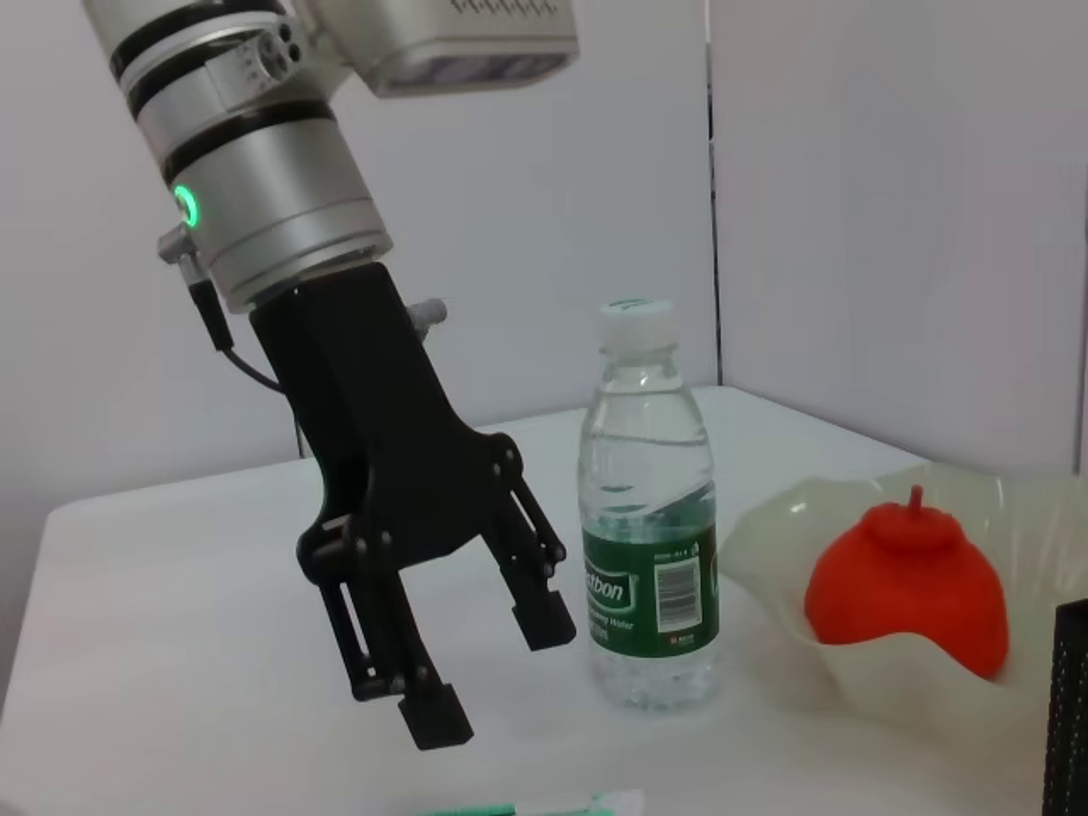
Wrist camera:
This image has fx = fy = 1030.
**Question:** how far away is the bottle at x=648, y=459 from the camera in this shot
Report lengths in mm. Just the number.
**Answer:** 426

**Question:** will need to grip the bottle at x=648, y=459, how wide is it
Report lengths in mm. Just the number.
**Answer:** 57

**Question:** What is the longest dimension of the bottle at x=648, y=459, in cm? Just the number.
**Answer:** 18.0

